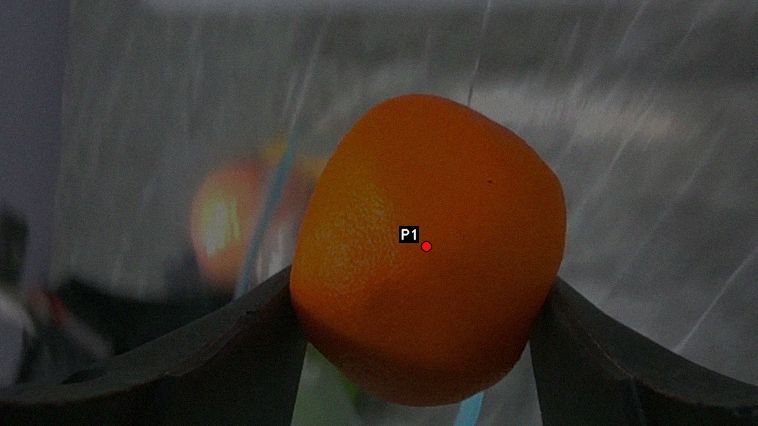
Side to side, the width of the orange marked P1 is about 5.8 cm.
